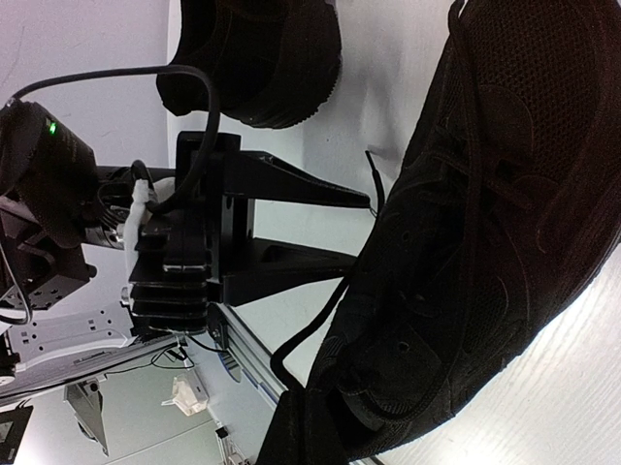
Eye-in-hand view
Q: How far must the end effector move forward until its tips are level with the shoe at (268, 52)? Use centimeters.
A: 15.2
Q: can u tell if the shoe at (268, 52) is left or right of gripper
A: left
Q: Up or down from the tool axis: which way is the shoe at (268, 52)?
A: up
